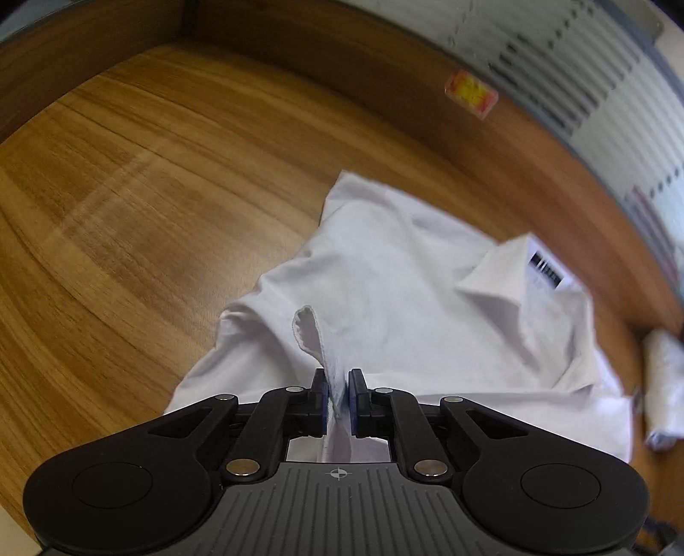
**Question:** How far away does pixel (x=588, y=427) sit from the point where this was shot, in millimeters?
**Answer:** 236

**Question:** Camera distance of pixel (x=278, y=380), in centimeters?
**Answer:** 16.1

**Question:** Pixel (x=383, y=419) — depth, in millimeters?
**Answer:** 86

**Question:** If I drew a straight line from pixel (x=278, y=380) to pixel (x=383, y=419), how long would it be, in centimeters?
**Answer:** 8.8

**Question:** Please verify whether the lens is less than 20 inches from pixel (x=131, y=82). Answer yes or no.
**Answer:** yes

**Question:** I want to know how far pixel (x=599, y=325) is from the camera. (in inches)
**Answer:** 14.3

